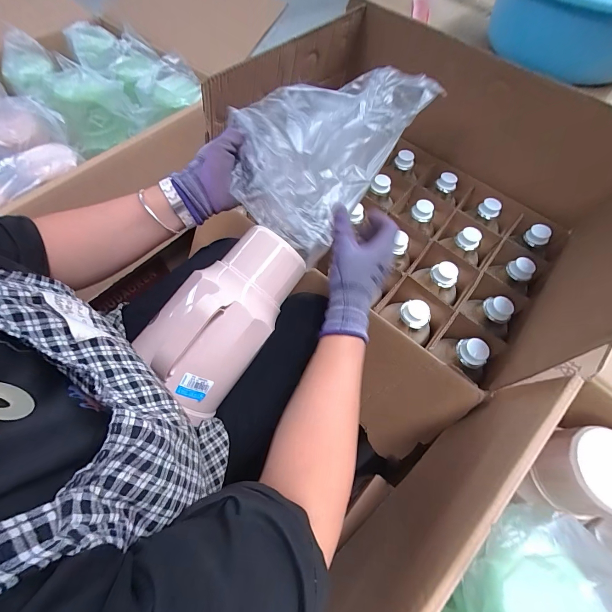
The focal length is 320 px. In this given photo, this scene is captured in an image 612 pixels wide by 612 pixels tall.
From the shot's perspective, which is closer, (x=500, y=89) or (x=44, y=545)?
(x=44, y=545)

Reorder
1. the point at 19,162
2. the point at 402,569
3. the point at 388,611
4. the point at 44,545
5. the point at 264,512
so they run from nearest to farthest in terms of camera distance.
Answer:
1. the point at 44,545
2. the point at 264,512
3. the point at 388,611
4. the point at 402,569
5. the point at 19,162

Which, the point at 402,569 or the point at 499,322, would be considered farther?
the point at 499,322

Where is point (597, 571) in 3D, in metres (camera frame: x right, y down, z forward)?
(0.247, 0.224, 0.269)

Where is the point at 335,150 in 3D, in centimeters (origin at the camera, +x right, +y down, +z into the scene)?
(4.0, -21.6, 44.0)

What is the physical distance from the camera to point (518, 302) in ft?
2.069

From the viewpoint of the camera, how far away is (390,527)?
1.475 feet

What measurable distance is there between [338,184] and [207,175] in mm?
183

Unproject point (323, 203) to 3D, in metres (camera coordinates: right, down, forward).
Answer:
(0.025, -0.147, 0.457)

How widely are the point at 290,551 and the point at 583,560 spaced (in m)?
0.259

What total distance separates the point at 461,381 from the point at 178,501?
1.495ft

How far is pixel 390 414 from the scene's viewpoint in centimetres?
62.4

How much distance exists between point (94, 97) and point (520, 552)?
35.94 inches

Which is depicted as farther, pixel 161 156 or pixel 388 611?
pixel 161 156

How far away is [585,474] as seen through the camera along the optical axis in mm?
364

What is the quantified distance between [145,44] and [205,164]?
1.783 feet

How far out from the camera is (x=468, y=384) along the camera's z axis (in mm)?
513

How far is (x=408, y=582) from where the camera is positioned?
0.325 m

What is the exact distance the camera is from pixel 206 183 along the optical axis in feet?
1.292

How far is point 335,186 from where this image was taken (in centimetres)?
46.1

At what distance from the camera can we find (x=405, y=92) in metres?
0.501

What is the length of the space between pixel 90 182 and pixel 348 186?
500mm

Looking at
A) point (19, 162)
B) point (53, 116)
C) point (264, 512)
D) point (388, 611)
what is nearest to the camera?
point (264, 512)
